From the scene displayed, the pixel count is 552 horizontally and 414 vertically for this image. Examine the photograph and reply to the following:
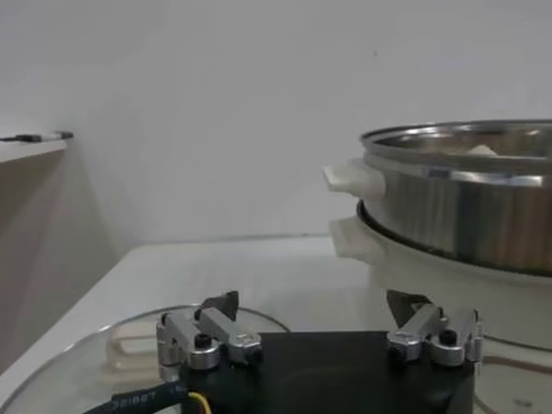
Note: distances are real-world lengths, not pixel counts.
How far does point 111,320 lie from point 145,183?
289 mm

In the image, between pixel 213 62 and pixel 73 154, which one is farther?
pixel 73 154

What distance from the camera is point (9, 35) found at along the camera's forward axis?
2.077ft

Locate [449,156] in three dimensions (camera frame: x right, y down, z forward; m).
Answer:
(0.111, -0.032, 0.231)

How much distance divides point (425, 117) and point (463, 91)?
75mm

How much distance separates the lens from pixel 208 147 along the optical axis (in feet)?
2.194

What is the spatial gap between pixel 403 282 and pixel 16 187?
0.724 meters

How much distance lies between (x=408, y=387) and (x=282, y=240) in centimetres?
56.7

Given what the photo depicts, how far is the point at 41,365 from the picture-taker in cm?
39.9

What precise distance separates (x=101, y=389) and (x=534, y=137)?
52.2cm

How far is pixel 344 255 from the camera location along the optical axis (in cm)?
31.8

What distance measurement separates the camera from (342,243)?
330 mm

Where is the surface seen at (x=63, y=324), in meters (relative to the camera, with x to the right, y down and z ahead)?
(-0.269, 0.149, 0.477)

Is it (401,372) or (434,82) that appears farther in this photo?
(434,82)

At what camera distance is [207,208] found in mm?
701

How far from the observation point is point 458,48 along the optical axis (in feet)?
1.949

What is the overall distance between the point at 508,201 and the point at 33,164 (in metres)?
0.759

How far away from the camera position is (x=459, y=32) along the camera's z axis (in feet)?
1.924

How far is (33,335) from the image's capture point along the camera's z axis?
2.632ft

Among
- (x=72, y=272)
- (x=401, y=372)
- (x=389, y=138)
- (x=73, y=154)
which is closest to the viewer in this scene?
(x=401, y=372)

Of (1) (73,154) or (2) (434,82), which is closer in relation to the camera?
(2) (434,82)

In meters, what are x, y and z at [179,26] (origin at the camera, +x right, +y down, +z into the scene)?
(-0.158, -0.295, 0.613)

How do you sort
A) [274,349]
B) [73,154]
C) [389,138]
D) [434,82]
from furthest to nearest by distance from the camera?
[73,154] → [434,82] → [389,138] → [274,349]
